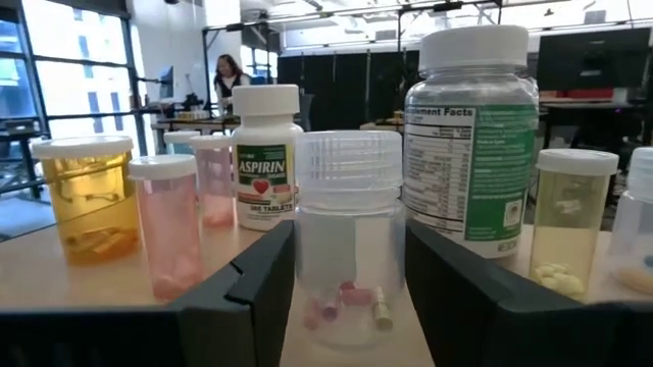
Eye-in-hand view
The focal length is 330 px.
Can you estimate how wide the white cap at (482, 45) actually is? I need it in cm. 1.7 centimetres
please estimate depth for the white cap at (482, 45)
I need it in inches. 5.6 inches
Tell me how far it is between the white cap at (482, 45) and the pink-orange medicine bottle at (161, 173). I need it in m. 0.146 metres
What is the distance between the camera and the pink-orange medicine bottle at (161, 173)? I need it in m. 0.134 metres
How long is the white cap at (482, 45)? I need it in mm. 46 millimetres
